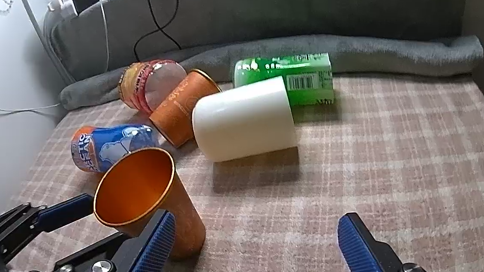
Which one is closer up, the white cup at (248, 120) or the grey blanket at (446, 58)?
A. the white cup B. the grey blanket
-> A
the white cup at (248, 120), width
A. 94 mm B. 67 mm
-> A
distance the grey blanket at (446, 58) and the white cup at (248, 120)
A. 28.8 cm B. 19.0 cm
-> A
